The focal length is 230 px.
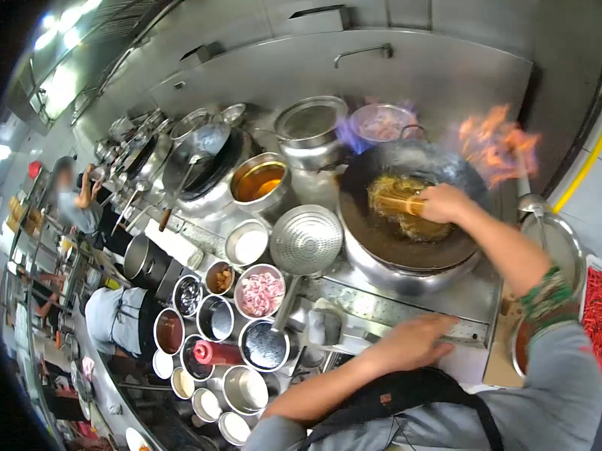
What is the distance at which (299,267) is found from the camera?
2.465ft

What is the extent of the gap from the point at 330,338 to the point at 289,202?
0.507 m

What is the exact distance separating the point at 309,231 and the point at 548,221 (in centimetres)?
77.8

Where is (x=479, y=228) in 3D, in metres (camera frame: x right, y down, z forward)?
(0.297, 0.004, 0.305)

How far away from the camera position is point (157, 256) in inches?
52.79

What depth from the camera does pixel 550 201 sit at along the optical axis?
0.400 m

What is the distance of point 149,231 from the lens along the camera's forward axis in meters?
1.083

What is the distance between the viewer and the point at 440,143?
65.4 cm

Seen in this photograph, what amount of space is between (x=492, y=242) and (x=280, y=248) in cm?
62.7

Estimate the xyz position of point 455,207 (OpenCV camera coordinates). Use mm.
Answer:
(264, -32, 336)

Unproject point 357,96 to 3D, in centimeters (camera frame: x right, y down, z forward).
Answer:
(22.5, -56.5, 87.5)

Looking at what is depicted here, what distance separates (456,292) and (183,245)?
1.044 meters

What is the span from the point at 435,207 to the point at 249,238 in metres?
0.692

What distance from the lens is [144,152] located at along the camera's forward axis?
1503 mm

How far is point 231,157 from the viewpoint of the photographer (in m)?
1.051

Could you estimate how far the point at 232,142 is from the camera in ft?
3.475

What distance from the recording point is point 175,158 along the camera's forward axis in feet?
3.743
